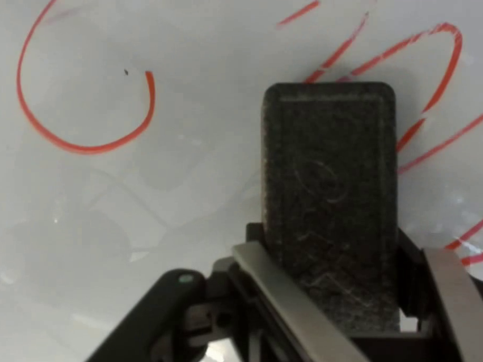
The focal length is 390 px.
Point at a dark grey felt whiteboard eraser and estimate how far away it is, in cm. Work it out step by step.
Location: (329, 120)
Edges: (262, 209), (396, 207)
Apparent span = sqrt((396 - 262)^2 + (209 - 207)^2) = 134 px
True span: about 4.8 cm
Distance from the camera = focal length * true span / apparent span = 390 * 4.8 / 134 = 14.0 cm
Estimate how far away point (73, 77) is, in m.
0.203
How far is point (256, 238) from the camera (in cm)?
14.9
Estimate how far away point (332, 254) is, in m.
0.139
